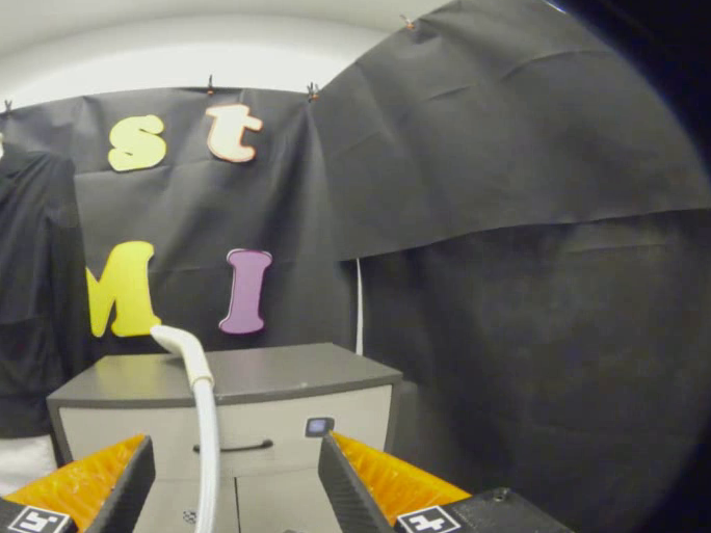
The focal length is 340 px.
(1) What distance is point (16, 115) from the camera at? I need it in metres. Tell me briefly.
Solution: Along the camera's viewing axis, point (16, 115) is 0.649 metres out.
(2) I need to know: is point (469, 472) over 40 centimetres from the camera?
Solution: yes
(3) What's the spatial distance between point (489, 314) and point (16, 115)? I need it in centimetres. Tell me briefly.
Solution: Point (489, 314) and point (16, 115) sit about 164.7 centimetres from each other.
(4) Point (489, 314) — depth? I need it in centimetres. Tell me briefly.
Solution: Along the camera's viewing axis, point (489, 314) is 71.7 centimetres out.
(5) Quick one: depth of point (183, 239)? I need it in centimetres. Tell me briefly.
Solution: Along the camera's viewing axis, point (183, 239) is 88.5 centimetres out.
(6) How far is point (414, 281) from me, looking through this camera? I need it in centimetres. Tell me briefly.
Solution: Point (414, 281) is at a depth of 91.9 centimetres.
